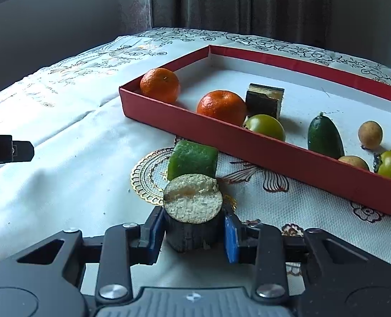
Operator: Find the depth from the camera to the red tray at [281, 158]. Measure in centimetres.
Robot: 19.2 centimetres
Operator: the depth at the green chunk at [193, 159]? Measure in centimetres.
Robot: 18.1 centimetres
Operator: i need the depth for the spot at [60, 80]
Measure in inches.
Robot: 15.8 inches
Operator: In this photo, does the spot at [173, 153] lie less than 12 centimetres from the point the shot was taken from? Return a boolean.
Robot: false
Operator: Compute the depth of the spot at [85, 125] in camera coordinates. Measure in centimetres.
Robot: 27.9 centimetres
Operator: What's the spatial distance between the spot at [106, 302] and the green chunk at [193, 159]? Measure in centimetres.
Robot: 13.2 centimetres
